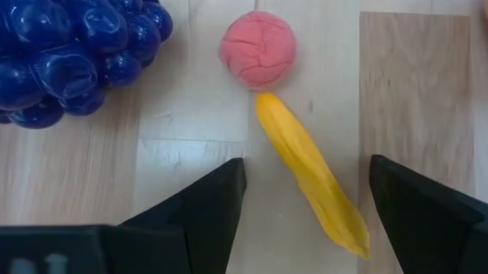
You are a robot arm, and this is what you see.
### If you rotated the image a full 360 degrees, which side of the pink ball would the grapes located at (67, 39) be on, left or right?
left

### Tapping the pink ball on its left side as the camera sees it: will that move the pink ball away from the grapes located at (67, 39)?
yes

